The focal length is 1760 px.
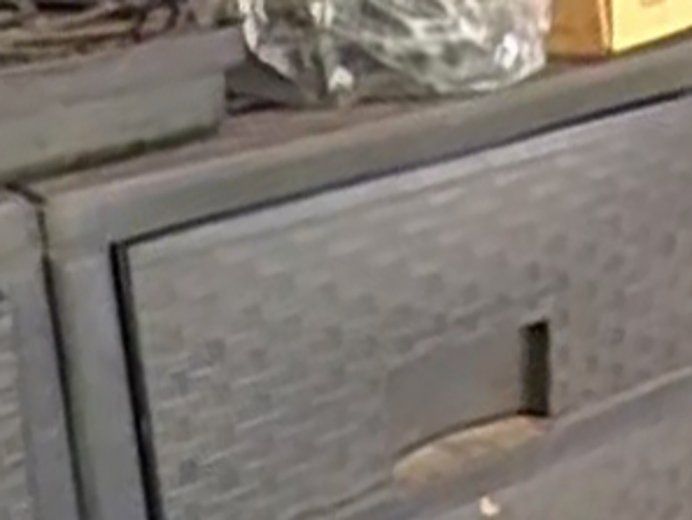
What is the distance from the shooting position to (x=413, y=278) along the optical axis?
70.2 centimetres

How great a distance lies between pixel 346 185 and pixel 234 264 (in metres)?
0.057

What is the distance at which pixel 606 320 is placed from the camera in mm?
774

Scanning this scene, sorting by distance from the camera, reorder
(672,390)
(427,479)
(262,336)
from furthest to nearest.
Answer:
(672,390)
(427,479)
(262,336)

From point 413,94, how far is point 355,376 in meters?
0.113

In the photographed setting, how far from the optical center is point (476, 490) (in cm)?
75.2

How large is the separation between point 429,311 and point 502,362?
54 millimetres

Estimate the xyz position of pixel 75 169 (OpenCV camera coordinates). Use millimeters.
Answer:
(-94, -32, 615)

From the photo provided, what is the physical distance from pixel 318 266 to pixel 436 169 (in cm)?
6.7

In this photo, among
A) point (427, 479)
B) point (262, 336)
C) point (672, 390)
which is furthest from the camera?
point (672, 390)

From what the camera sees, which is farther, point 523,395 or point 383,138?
point 523,395

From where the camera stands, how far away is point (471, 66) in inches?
27.46

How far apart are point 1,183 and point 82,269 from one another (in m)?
0.040

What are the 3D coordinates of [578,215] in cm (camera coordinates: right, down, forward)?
(10.0, -1.9, 75.3)

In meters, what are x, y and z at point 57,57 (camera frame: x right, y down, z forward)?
(-0.099, -0.069, 0.603)

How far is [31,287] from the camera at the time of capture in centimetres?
59.4

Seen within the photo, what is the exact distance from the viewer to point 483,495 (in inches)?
29.70

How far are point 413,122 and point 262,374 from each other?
118mm

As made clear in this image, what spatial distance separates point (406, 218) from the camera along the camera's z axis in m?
0.695

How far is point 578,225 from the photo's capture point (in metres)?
0.754

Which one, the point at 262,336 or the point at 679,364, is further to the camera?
the point at 679,364

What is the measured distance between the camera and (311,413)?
676 millimetres

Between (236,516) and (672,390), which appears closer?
(236,516)
